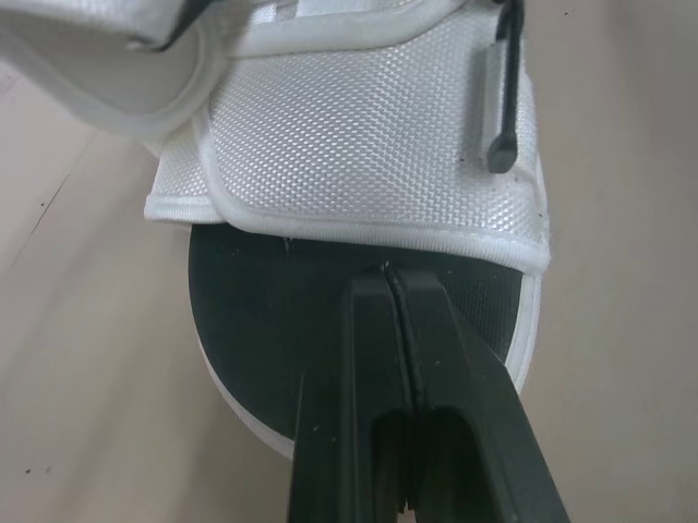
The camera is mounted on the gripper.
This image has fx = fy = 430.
farther target (the point at 307,389, the point at 406,74)	point at 406,74
the point at 88,305 depth estimate (cm)	17
depth order the point at 19,402 vs the point at 16,316 - farther	point at 16,316
the point at 411,198 depth value (cm)	8
straight-line distance the point at 16,316 to the point at 406,74 (cm)	19
